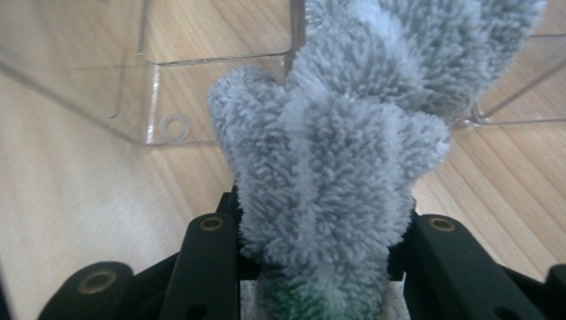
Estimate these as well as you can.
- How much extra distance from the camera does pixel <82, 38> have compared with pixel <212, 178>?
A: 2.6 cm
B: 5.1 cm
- A: 2.6 cm
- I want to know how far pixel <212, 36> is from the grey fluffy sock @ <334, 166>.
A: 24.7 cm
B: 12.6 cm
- B: 12.6 cm
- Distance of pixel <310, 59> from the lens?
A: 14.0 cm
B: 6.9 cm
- B: 6.9 cm
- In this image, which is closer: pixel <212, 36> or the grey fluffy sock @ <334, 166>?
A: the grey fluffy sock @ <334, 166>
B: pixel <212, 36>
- A: the grey fluffy sock @ <334, 166>
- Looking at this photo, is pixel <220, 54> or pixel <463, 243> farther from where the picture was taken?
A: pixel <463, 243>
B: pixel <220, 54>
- B: pixel <220, 54>
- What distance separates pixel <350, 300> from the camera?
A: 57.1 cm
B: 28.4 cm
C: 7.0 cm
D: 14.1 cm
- C: 7.0 cm
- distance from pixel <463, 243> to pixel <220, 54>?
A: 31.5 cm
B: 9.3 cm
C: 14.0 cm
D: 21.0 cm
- C: 14.0 cm
